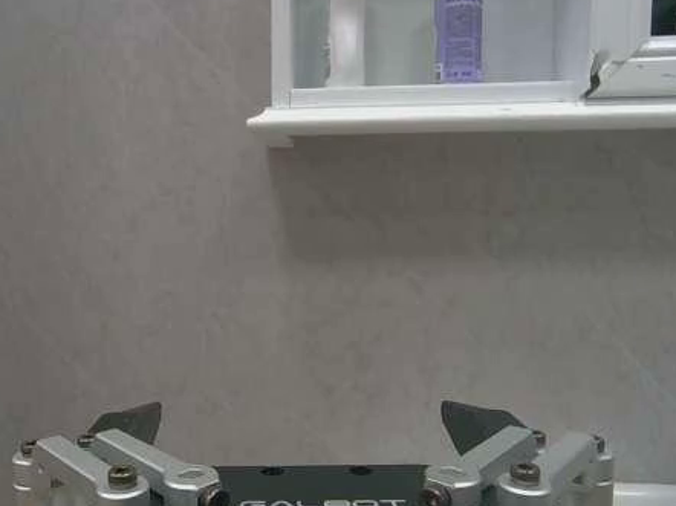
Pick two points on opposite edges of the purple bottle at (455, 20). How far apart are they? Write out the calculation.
Actual size ≈ 4.2 cm
Edge pixels: (435, 20), (481, 20)
Size in the image = 481 - 435 = 46 px
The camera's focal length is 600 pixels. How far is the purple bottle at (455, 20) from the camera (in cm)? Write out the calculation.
Distance = focal length × actual size / size in the image = 600 × 4.2 / 46 = 54.8 cm
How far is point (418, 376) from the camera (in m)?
0.660
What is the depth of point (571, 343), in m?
0.636
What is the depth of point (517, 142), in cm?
62.4
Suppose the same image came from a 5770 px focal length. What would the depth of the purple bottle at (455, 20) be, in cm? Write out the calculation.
Distance = focal length × actual size / size in the image = 5770 × 4.2 / 46 = 526.8 cm
